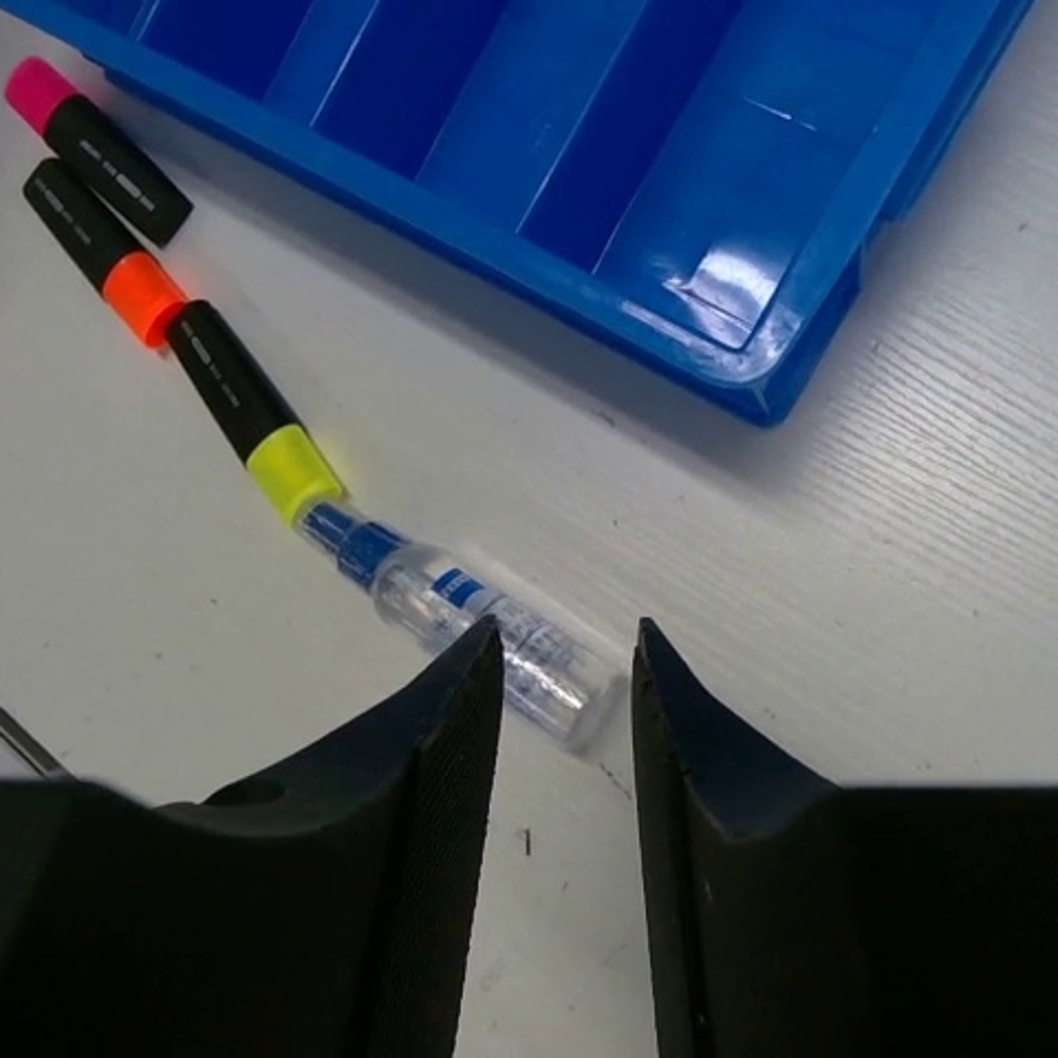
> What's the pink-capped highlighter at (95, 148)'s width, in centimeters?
Looks like 2.8 cm.
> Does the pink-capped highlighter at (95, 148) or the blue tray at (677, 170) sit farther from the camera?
The pink-capped highlighter is further away.
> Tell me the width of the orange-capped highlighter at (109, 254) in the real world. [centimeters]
2.5 cm
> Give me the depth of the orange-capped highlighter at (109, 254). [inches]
Roughly 13.9 in.
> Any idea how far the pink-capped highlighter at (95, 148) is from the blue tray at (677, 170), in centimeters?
Looks like 24.9 cm.
